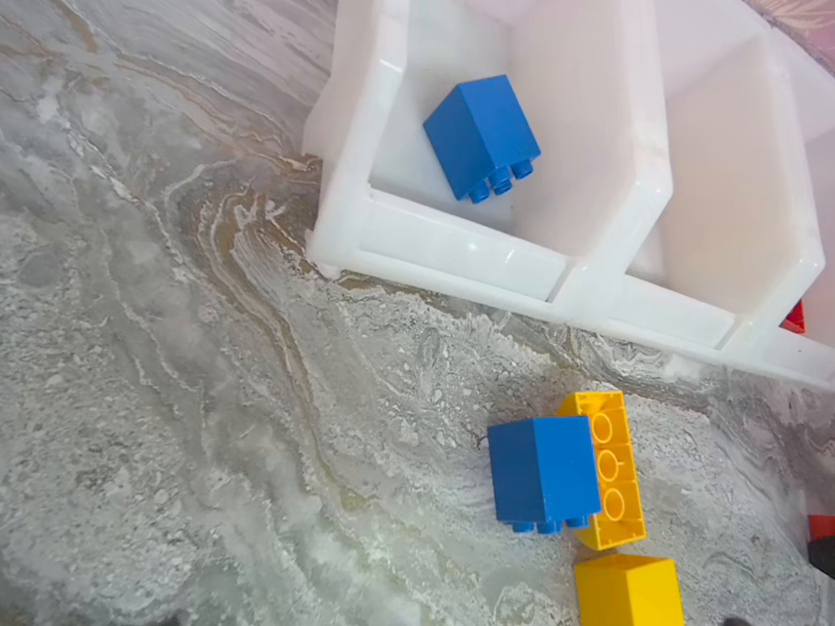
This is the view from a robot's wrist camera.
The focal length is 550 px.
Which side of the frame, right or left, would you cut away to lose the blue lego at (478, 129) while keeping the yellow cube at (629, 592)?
left

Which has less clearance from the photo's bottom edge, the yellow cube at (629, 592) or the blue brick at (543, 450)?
the yellow cube

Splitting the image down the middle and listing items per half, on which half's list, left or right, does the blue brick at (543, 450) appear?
right

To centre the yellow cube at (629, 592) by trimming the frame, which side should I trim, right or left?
left

